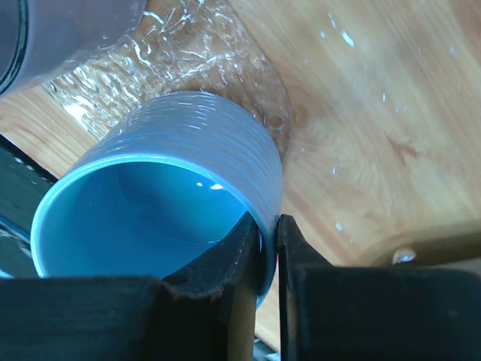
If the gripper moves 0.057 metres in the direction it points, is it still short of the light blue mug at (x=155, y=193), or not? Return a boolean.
false
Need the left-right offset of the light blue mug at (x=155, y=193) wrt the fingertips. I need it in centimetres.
6.3 centimetres left to line up with the light blue mug at (x=155, y=193).
